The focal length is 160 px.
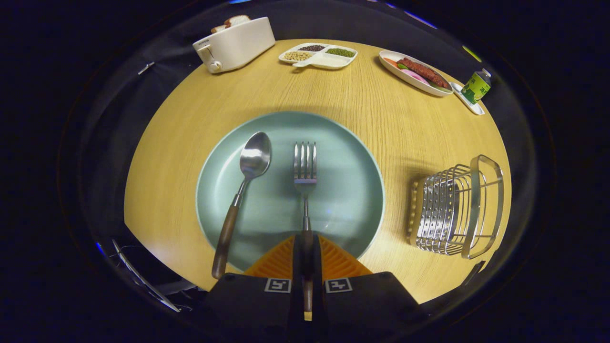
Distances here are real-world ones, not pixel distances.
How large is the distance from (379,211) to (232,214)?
0.15m

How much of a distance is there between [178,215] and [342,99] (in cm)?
33.6

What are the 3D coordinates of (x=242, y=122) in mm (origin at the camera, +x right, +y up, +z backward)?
(-103, 99, -212)

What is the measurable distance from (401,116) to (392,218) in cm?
17.6

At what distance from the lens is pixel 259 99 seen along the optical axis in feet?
0.73

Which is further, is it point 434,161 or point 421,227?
point 434,161

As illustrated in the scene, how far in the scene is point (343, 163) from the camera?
173mm

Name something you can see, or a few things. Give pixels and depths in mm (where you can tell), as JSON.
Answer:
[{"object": "round green plate", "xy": [352, 190], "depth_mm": 164}, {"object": "wooden bench", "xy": [190, 119], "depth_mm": 232}, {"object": "spoon", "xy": [254, 159], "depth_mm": 177}, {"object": "fork", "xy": [305, 164], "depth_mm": 169}, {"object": "wire cutlery holder", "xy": [457, 207]}, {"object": "white toaster", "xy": [236, 45]}]

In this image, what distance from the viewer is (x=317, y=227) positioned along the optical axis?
160 mm

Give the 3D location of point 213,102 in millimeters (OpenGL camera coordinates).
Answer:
(-196, 177, -238)

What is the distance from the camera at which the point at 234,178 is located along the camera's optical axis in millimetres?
179

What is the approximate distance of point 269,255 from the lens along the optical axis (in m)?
0.10

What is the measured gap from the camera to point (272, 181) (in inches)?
6.99

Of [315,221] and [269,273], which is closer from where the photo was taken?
[269,273]

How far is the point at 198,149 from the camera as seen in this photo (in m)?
0.21

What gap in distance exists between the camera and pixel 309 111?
0.21 metres

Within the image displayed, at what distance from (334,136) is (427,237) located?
0.17 metres

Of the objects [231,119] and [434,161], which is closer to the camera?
[434,161]
